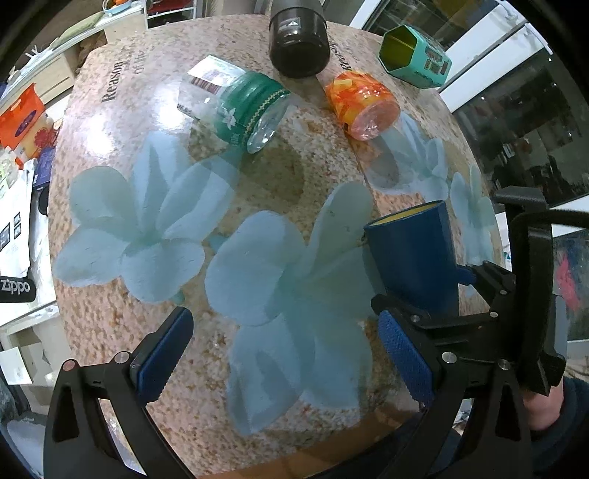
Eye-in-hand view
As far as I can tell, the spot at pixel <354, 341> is 18.4 centimeters from the camera.
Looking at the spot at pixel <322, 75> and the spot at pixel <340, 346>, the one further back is the spot at pixel <322, 75>.
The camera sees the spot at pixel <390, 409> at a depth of 18.3 centimeters.
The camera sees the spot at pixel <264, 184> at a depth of 18.3 centimeters.
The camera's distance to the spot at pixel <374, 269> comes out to 19.9 centimeters.
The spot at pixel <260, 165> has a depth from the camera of 18.5 centimeters.
